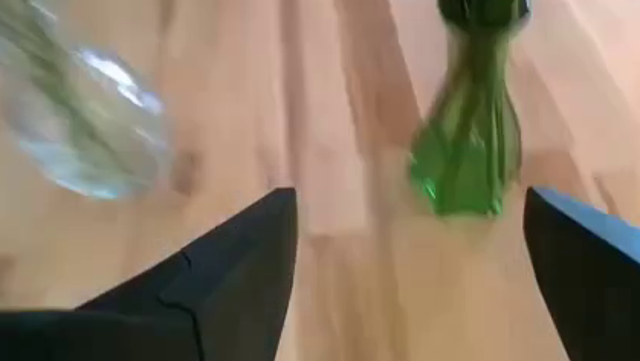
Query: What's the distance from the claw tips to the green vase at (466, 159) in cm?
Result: around 15.2 cm
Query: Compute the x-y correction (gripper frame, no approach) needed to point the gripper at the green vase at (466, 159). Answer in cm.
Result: right: 3.7 cm, down: 5.2 cm
